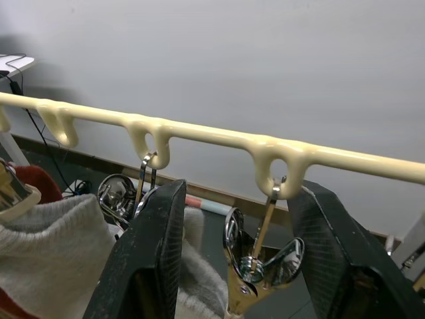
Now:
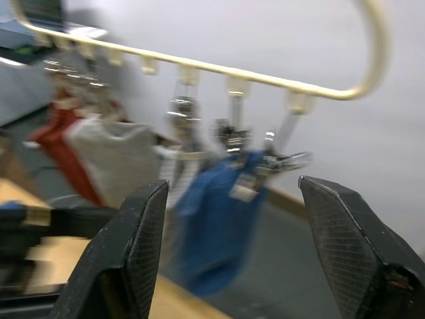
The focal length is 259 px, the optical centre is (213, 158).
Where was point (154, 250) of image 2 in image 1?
on the gripper
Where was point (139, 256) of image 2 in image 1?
on the gripper
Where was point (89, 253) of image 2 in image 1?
on the gripper
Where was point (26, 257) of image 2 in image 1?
moved
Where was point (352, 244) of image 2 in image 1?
on the gripper
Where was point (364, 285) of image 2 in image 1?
on the gripper
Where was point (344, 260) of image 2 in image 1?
on the gripper
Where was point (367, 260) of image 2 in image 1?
on the gripper
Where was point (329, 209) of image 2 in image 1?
on the gripper
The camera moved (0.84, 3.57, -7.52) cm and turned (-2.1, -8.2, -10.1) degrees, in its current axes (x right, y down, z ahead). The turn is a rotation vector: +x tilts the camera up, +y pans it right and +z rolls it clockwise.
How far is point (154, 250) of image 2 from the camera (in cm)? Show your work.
In image 1: it moves with the camera, so can't triangulate
Depth by eye ≈ 7.7 cm
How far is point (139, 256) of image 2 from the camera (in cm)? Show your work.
In image 1: it moves with the camera, so can't triangulate
Depth by eye ≈ 6.7 cm
